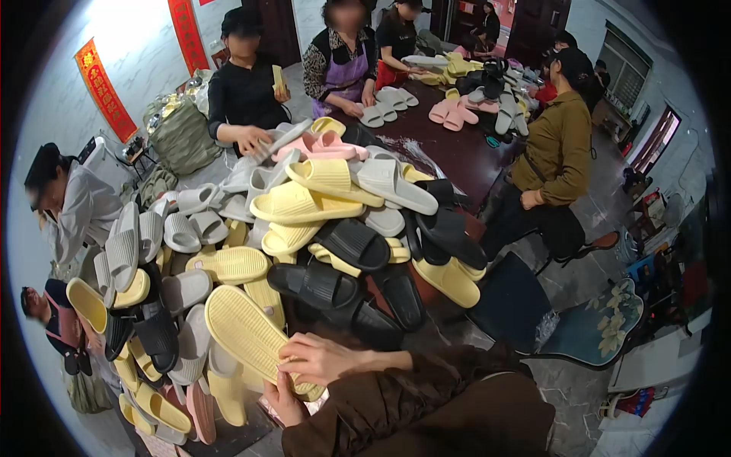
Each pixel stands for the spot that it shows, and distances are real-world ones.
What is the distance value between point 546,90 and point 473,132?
950mm

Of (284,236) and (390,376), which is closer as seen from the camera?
(390,376)

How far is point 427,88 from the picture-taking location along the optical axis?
5.137ft

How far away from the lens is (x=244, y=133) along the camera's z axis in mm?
580

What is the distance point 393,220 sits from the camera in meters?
0.627

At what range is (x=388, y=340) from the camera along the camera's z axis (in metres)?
0.603

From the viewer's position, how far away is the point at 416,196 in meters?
0.624

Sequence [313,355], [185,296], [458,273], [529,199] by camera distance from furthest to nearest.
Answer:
[529,199], [458,273], [185,296], [313,355]

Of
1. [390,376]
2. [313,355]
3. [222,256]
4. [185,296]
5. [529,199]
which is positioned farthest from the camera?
[529,199]

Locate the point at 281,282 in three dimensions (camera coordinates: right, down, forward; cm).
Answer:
(-24.0, 15.9, 62.9)

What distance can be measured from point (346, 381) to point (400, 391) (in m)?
0.073

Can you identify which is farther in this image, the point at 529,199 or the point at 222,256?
the point at 529,199

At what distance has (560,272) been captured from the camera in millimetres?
1470

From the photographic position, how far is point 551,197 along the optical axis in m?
0.649

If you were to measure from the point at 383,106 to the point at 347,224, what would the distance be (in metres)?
1.008

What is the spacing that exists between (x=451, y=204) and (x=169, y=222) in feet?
2.712

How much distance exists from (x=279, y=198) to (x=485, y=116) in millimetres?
1366

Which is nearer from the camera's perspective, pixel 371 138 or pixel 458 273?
pixel 458 273

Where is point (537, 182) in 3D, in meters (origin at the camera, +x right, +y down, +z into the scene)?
(0.725, -0.191, 0.773)

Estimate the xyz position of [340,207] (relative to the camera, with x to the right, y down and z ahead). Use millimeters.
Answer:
(-58, -48, 553)

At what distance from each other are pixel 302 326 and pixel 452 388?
52.9cm

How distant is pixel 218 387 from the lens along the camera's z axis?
43.1 centimetres

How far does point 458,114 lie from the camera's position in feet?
3.941
